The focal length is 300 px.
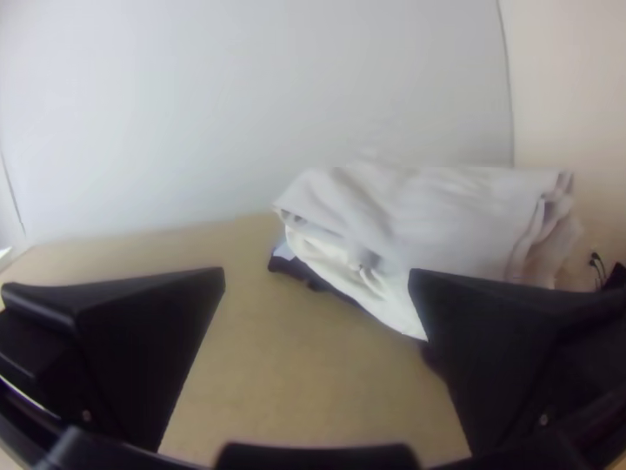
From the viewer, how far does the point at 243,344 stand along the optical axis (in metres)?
0.277

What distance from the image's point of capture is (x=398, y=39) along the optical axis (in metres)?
0.572

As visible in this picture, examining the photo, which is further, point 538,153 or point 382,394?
point 538,153

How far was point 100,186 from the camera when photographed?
752 millimetres

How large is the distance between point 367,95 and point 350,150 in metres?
0.140

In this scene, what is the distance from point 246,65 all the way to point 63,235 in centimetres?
92.3

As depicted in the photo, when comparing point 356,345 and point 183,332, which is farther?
point 356,345

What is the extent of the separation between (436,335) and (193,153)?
0.749 metres

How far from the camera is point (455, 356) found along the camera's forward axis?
7.4 centimetres

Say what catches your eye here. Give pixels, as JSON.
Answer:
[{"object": "white cloth", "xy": [422, 218]}]

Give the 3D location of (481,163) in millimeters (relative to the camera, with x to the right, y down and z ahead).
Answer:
(461, -185, 707)

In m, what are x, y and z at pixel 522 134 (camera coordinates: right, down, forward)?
(0.604, -0.269, 0.665)

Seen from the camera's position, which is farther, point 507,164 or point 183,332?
point 507,164

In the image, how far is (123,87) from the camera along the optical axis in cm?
62.0

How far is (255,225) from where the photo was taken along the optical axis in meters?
0.544

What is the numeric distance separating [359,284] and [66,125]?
99.5 cm

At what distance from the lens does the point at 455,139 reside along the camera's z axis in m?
0.681

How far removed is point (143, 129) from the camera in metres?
0.674
